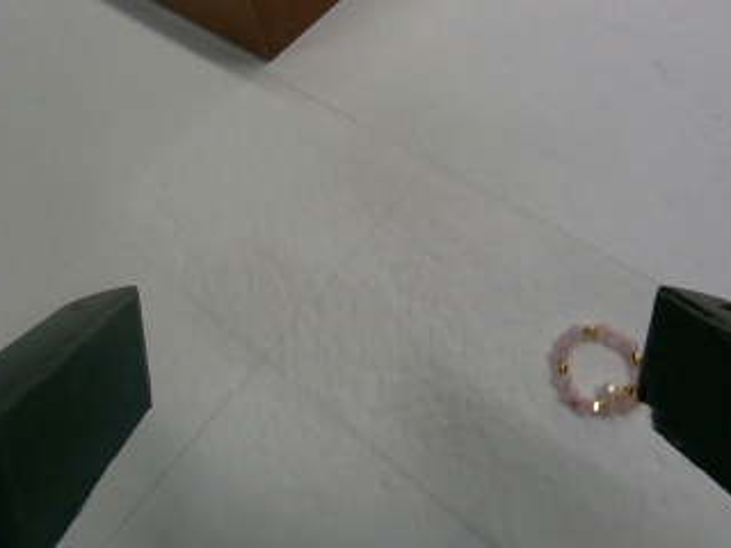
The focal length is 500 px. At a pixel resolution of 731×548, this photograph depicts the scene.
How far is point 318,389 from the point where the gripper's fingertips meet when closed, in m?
0.052

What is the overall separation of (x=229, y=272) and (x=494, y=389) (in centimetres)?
9.5

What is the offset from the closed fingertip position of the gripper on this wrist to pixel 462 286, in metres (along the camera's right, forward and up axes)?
(0.027, 0.049, 0.002)

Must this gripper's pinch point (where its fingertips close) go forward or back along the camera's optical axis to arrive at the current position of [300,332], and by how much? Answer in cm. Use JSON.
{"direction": "forward", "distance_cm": 4.7}

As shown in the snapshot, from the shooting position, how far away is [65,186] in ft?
0.634

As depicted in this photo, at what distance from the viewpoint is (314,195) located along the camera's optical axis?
0.181m

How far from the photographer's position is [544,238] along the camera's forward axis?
16.7 centimetres

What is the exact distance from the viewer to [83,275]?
175 mm

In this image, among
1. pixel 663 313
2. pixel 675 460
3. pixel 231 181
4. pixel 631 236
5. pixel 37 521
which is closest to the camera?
pixel 37 521

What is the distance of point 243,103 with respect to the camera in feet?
0.666

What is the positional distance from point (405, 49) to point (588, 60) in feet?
0.239

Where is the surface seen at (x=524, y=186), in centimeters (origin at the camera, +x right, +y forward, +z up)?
(5.6, 17.6, 3.1)

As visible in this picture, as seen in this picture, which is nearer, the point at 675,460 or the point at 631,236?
the point at 675,460

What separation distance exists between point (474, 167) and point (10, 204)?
18.2 centimetres

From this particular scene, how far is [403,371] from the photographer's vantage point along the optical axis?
0.152m

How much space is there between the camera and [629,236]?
165 mm

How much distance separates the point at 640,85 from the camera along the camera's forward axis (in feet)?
0.629

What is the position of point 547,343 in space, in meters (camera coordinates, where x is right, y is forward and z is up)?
(0.055, 0.152, -0.021)

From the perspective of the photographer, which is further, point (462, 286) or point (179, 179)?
point (179, 179)

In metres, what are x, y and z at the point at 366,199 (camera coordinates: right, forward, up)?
(0.000, 0.179, 0.027)

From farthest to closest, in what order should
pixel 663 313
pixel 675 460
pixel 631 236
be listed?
pixel 631 236
pixel 675 460
pixel 663 313

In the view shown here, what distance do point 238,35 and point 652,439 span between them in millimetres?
211

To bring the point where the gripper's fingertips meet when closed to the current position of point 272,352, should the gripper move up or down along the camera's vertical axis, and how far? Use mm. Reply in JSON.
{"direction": "down", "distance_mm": 19}

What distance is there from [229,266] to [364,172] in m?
0.060

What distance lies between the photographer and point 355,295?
0.536 ft

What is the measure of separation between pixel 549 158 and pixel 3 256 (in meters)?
0.206
